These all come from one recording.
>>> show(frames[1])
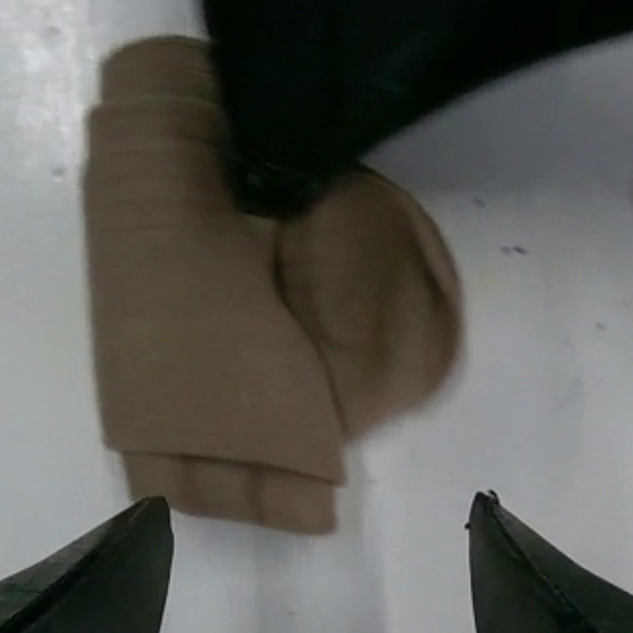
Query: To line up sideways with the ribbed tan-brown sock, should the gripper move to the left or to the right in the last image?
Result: Left
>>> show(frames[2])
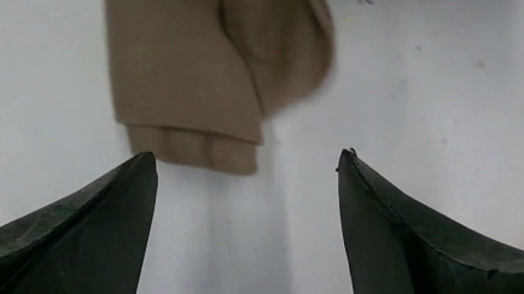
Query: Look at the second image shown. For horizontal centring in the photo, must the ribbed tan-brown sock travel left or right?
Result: Right
